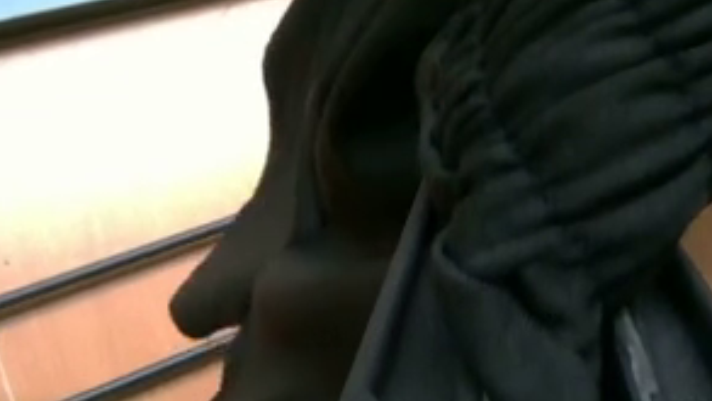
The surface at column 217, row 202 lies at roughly 4.0 feet from the camera.
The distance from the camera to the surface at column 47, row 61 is 4.0 feet.
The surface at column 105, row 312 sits 3.8 feet from the camera.
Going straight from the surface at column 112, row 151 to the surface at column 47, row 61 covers 0.5 feet.
